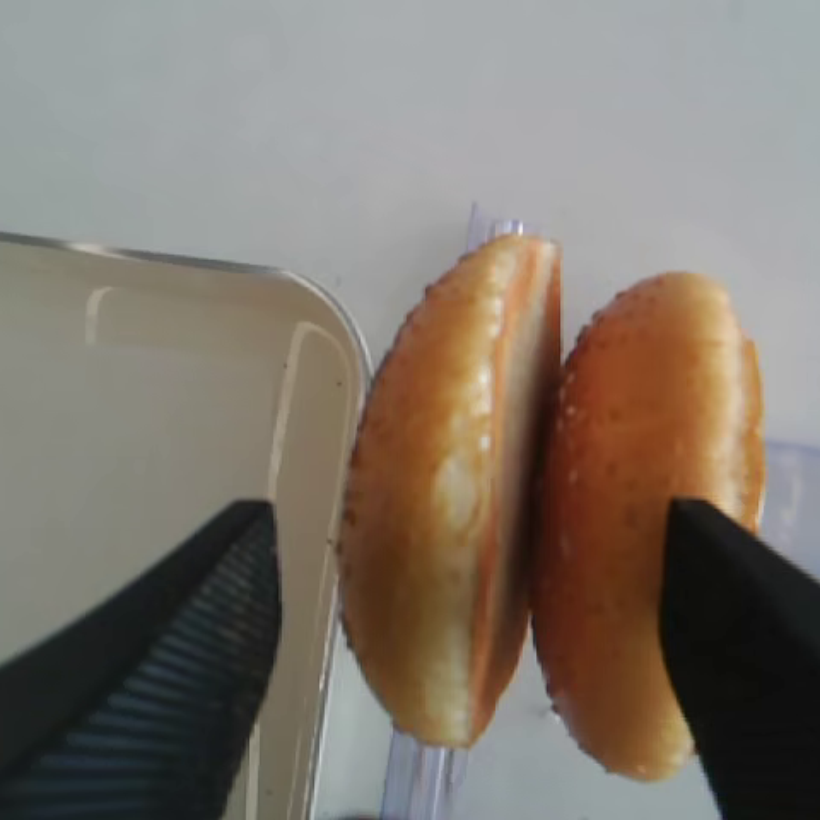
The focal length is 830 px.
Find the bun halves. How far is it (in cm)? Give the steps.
Position in the image: (554, 511)
Opposite edges: (604, 765), (689, 273)
Span in the image = √((689 − 604)² + (765 − 273)²) = 499 px
Actual span ≈ 8.3 cm
Depth = focal length × actual span / span in the image = 830 × 8.3 / 499 = 13.8 cm
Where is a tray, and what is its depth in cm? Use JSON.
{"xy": [110, 446], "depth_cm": 23.8}
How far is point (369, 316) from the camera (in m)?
0.225
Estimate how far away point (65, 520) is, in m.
0.241
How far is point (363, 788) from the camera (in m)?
0.231
